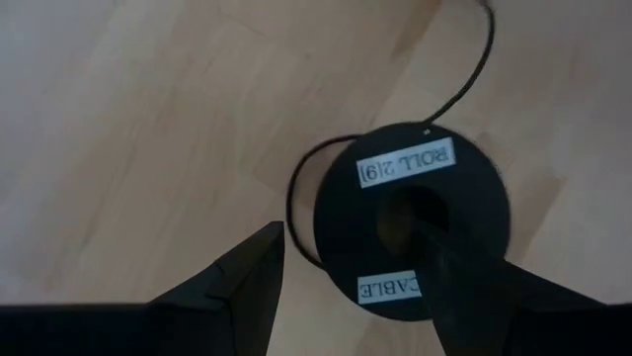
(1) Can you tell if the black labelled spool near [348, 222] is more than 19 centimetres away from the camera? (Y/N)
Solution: N
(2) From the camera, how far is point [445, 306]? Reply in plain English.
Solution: Close to 8.2 centimetres.
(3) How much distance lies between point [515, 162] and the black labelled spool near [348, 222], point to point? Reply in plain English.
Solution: roughly 8.8 centimetres
